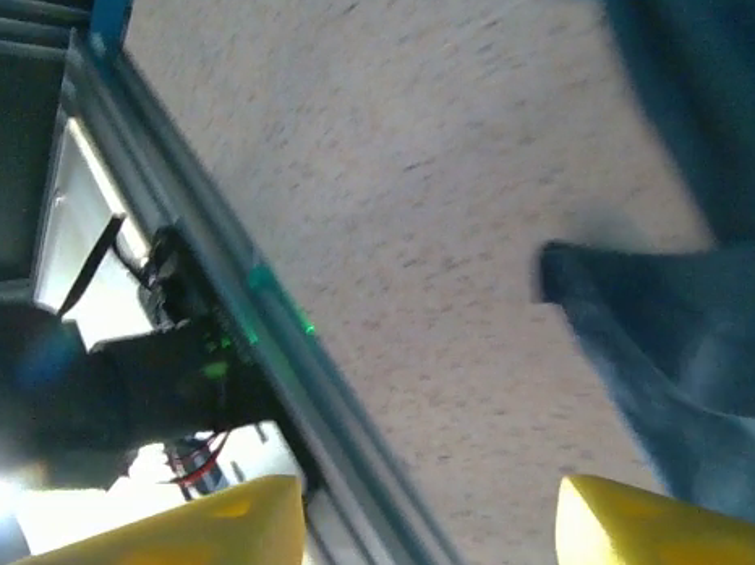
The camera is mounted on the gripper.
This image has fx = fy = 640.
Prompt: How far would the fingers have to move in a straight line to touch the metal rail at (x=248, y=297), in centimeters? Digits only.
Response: 29

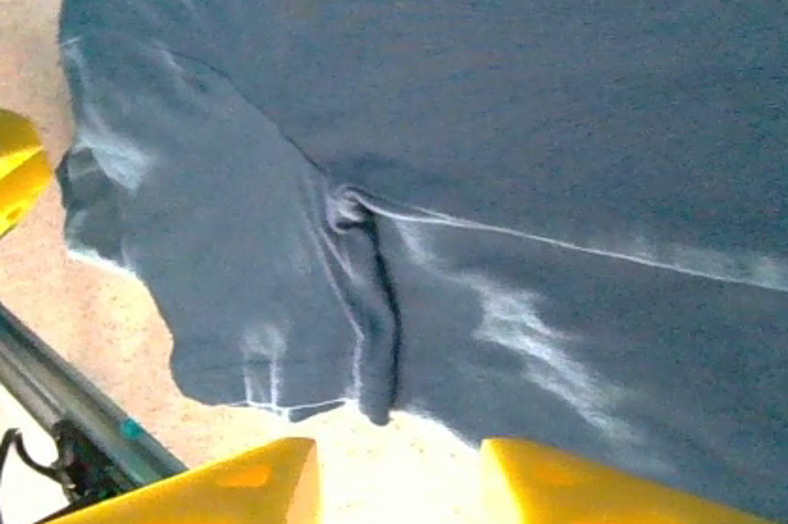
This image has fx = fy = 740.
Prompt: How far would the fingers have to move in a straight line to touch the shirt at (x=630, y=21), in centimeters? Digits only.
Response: 13

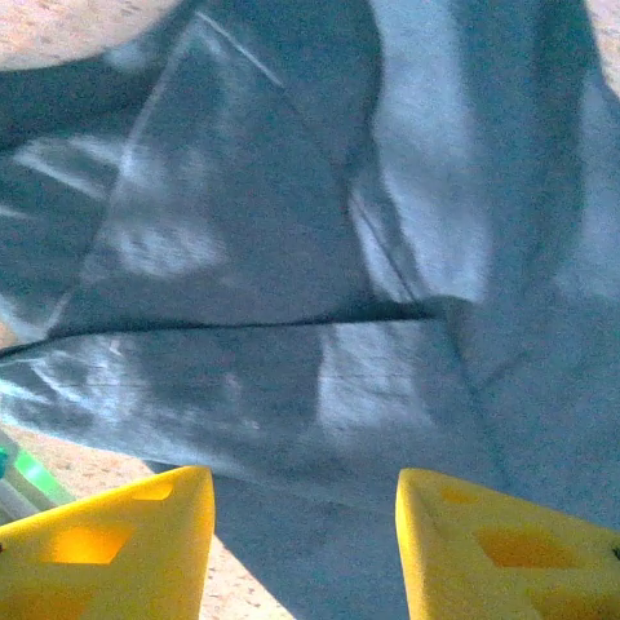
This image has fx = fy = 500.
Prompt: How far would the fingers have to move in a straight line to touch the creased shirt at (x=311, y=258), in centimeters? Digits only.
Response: 9

